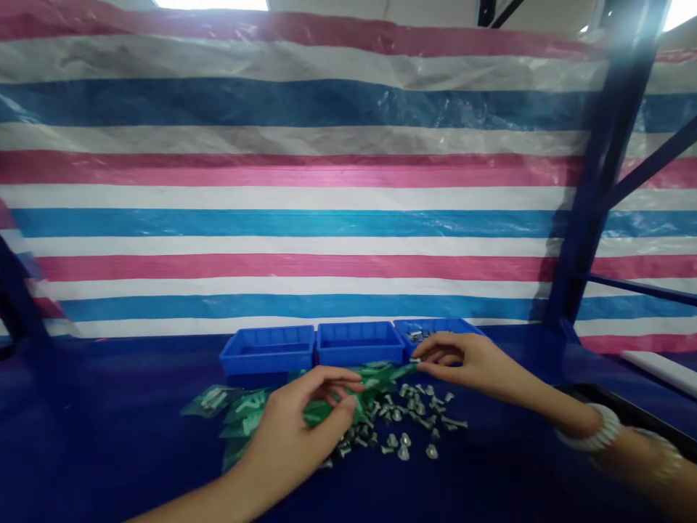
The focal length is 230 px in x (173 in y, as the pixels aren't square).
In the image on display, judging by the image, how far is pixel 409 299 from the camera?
567mm

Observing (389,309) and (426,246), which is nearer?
(426,246)

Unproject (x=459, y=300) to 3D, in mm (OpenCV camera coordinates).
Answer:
(265, 124, 574)

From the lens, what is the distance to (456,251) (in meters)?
0.525

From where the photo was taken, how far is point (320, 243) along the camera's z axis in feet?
1.675

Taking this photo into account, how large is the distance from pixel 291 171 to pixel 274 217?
0.407 feet

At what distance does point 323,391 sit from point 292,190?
17.12 inches

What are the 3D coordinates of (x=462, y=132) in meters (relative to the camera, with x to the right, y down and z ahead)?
(0.200, -0.301, 0.416)

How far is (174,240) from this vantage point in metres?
0.492

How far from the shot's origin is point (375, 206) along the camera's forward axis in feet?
1.581

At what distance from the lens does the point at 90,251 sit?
47.4 centimetres

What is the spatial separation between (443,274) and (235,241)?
0.478m

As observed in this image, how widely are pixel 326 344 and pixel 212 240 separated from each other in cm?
38.0

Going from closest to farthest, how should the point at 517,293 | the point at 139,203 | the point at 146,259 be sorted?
the point at 139,203 < the point at 146,259 < the point at 517,293

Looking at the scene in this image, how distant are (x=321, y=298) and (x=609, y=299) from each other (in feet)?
2.260

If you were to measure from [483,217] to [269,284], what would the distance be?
1.669ft

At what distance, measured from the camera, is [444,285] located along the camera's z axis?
548mm

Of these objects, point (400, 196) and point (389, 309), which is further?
point (389, 309)

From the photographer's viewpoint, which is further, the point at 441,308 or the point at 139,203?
the point at 441,308

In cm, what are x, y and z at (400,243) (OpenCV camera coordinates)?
(11.2, -5.3, 51.6)

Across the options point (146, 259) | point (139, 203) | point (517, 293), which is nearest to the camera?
point (139, 203)

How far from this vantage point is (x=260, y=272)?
0.534 meters

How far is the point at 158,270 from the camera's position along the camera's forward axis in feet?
1.661
